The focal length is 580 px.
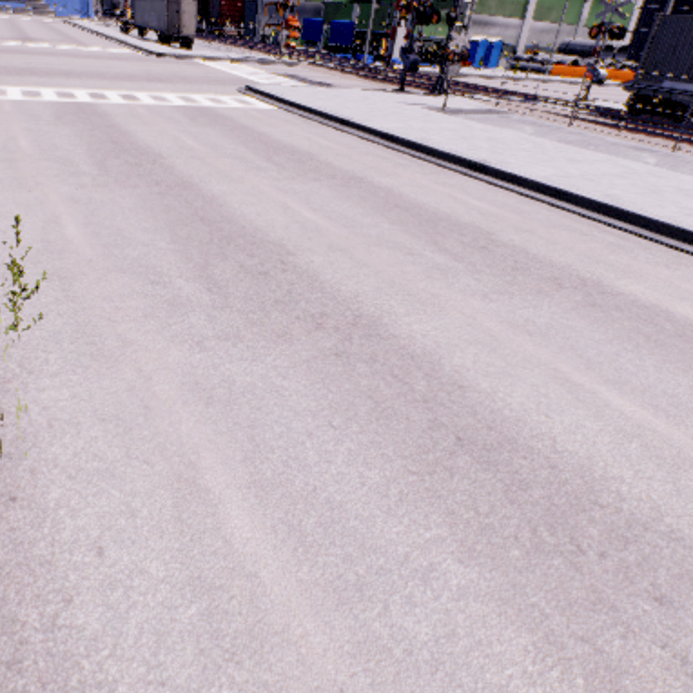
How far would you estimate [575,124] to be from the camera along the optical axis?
23196mm

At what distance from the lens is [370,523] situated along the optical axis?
3.86 metres

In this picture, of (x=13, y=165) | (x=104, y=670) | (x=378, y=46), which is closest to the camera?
(x=104, y=670)

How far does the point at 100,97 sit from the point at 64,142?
7620mm

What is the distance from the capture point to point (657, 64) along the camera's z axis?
25485 mm

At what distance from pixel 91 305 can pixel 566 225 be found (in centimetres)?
850

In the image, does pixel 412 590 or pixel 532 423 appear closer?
pixel 412 590

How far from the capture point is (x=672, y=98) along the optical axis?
82.5 ft

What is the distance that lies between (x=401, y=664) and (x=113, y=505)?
1865mm

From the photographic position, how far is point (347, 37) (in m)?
49.8

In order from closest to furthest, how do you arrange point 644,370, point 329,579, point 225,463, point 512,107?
point 329,579 → point 225,463 → point 644,370 → point 512,107

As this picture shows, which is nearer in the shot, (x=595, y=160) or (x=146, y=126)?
(x=146, y=126)

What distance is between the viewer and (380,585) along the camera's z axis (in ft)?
11.4

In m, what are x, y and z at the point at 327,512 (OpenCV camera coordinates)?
(-0.15, 1.06, 3.86)

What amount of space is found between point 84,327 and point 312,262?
3.27m

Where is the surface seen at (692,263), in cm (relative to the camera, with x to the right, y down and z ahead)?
(521, -133, 987)

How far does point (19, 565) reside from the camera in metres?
3.05

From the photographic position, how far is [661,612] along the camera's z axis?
374cm

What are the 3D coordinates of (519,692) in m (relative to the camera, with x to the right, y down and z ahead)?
(0.80, 1.66, 3.12)

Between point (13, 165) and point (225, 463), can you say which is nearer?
point (225, 463)

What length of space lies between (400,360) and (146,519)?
9.78 ft

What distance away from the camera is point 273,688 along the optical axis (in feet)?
9.31

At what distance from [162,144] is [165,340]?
907 cm
